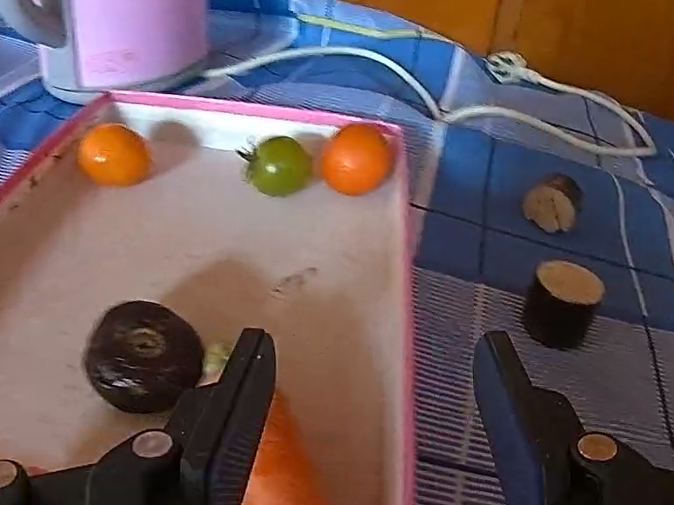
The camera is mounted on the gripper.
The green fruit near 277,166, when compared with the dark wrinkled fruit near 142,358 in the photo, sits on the right.
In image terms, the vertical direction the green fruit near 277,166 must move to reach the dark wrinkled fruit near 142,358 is down.
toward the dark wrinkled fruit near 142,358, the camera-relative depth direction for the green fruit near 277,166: closer
